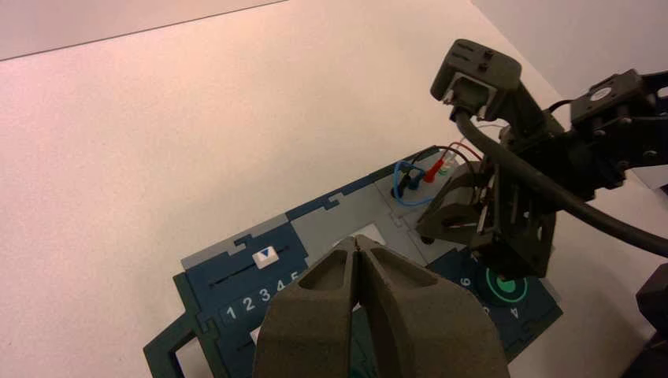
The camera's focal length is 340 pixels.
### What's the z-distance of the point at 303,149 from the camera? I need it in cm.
Depth: 47.0 cm.

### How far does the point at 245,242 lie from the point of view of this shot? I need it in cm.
Maybe 30.7 cm.

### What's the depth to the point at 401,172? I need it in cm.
The point at 401,172 sits about 37.5 cm away.

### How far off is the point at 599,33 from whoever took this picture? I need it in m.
Around 0.563 m.

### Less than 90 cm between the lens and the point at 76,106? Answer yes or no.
yes

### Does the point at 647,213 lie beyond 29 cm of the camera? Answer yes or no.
yes

